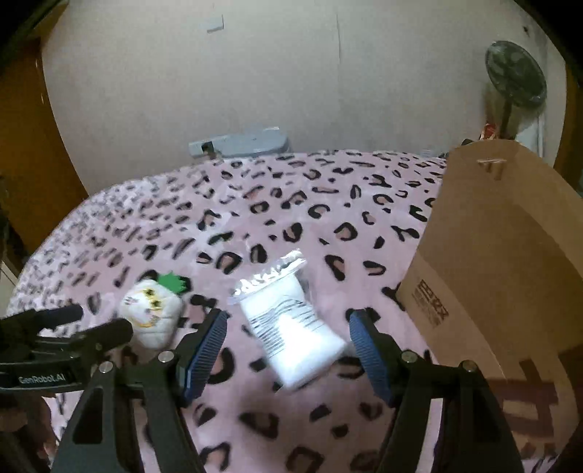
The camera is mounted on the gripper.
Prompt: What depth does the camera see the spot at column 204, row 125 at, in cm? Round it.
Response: About 98 centimetres

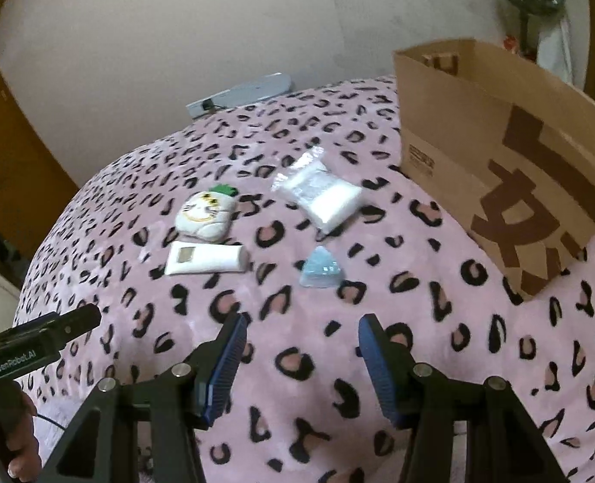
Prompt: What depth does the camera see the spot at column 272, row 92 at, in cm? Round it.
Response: About 87 centimetres

